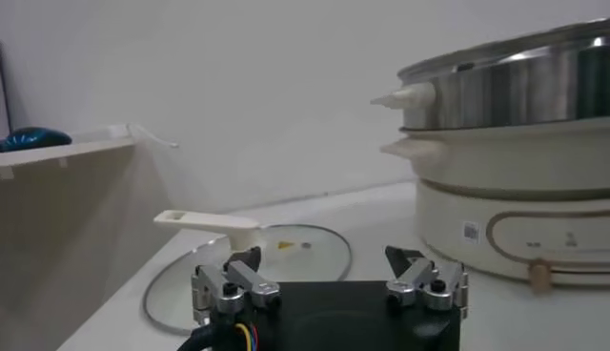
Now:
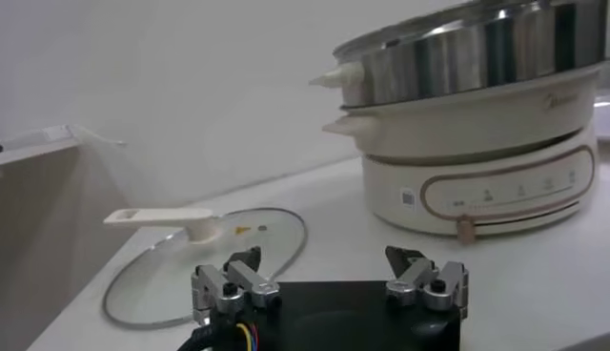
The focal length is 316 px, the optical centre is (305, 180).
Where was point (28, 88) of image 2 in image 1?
[99, 88]
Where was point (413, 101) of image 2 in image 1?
[489, 128]
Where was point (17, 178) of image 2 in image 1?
[78, 170]
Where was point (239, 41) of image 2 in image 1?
[297, 58]
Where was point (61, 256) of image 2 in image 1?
[105, 248]
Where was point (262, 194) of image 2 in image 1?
[303, 210]
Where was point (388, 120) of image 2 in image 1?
[457, 146]
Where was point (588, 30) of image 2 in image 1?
out of view
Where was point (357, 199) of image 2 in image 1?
[406, 227]
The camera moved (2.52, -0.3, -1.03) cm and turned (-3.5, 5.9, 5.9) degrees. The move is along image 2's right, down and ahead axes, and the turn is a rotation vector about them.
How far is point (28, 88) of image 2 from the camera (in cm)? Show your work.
Same point in image 1: (99, 88)
Lens distortion: small
Without the rotation = (99, 88) rotated by (3.5, -5.9, -5.9) degrees = (34, 84)
Shift in x = 34 - 28 = 6 px, too small to triangulate
Depth ≈ 66.9 cm
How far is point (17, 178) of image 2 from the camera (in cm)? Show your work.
Same point in image 1: (78, 170)
Lens distortion: small
Without the rotation = (78, 170) rotated by (3.5, -5.9, -5.9) degrees = (23, 176)
Shift in x = 23 - 17 = 6 px, too small to triangulate
Depth ≈ 71.6 cm
